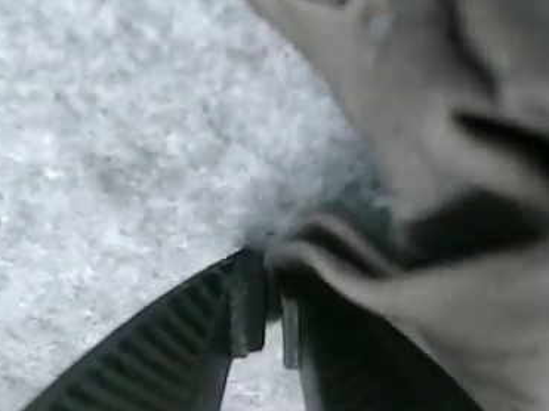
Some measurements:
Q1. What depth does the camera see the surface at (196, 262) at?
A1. Somewhere near 119 millimeters.

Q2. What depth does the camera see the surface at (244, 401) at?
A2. Somewhere near 147 millimeters.

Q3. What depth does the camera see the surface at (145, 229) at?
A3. Somewhere near 116 millimeters.

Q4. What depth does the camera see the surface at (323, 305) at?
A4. Somewhere near 112 millimeters.

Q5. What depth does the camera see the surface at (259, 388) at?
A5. Somewhere near 142 millimeters.

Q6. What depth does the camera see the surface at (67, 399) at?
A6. Somewhere near 93 millimeters.

